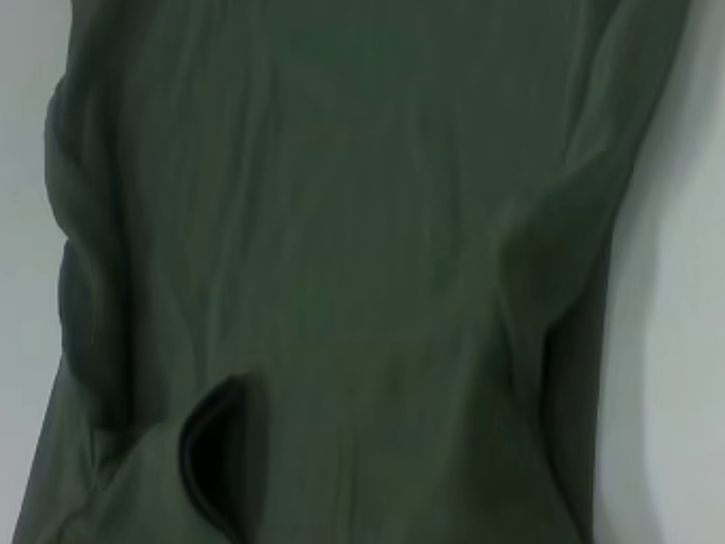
What's the distance between the spot at x=319, y=7 and the spot at x=349, y=421 (inches)? roughly 7.0 inches
In this picture, how far from the camera is the spot at x=164, y=266 (inches)? roughly 21.3 inches
How much farther than the spot at x=349, y=421 is the spot at x=30, y=494 from the camera (inches)? roughly 7.5 inches
depth of the spot at x=241, y=241
[inches] roughly 19.0 inches
does the camera sit more than 8.5 inches from the spot at x=319, y=7 yes
What depth would a depth sensor at the camera report for the spot at x=309, y=402 (inches)? roughly 15.9 inches
How far off is the spot at x=30, y=494 from the spot at x=453, y=49 (inches)? roughly 11.9 inches
